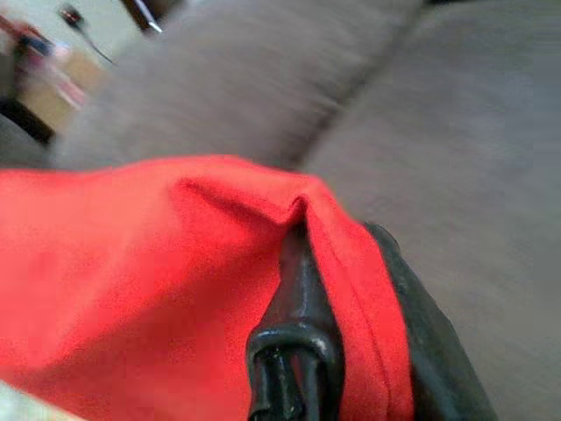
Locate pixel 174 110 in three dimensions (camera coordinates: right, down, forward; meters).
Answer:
(-0.098, -0.092, 0.340)

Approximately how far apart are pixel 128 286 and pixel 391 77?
41.4 centimetres

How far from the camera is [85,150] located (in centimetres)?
37.8

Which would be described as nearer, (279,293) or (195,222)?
(279,293)

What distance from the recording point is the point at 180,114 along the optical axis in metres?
0.337

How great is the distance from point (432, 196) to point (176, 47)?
1.006 ft

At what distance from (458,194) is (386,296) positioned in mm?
291

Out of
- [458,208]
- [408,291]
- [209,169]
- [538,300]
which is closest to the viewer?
[408,291]

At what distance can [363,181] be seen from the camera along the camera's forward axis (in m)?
0.365

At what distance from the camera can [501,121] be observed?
33.6 cm

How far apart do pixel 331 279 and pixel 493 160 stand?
1.053 feet

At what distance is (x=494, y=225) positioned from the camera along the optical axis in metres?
0.285

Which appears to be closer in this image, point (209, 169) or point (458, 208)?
point (209, 169)

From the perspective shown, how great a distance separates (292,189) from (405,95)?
0.394m

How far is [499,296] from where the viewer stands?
0.859 feet

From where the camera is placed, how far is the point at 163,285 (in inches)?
3.63

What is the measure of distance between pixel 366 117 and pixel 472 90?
11.3cm

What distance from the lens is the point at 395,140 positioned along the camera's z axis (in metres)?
0.376

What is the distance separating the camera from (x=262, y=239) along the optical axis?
0.291 ft

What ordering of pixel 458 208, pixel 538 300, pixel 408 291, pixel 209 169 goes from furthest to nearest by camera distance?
1. pixel 458 208
2. pixel 538 300
3. pixel 209 169
4. pixel 408 291

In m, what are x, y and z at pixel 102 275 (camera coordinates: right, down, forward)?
(-0.046, 0.019, 0.095)

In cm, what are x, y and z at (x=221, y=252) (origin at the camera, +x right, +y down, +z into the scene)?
(-1.4, 1.2, 9.0)
